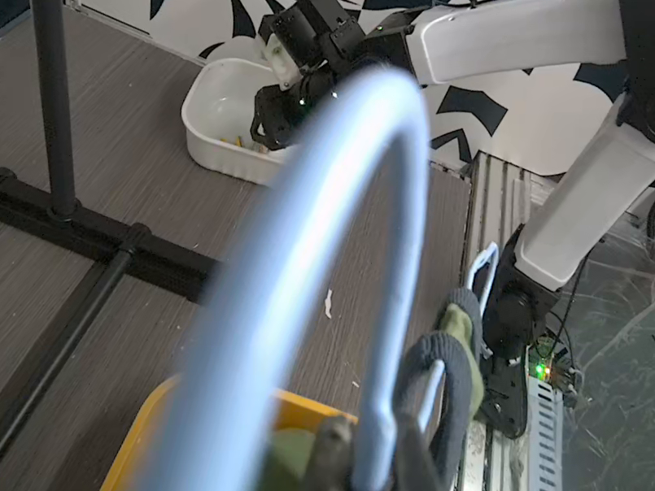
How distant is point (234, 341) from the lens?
0.047 metres

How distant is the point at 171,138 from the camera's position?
0.737 meters

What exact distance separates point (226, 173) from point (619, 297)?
22.45 inches

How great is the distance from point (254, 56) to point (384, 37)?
0.435 meters

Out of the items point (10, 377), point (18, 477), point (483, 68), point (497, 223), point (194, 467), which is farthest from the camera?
point (497, 223)

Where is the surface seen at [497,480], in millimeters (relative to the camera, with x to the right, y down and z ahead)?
(176, 218, 597)

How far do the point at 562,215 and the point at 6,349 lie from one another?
53.8 centimetres

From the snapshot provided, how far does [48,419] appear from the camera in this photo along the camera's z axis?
1.739ft

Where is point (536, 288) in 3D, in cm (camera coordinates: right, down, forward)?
(22.7, 4.1, 59.3)

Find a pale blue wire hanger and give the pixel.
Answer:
(229,313)

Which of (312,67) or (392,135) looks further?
(312,67)

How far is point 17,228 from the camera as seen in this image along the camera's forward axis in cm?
61.1

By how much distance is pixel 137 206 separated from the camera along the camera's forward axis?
2.194 ft

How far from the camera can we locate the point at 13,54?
749 millimetres

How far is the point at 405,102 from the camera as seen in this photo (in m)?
0.061

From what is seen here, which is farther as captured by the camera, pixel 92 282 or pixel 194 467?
pixel 92 282

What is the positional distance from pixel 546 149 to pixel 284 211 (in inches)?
34.70

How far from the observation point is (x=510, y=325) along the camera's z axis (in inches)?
24.49
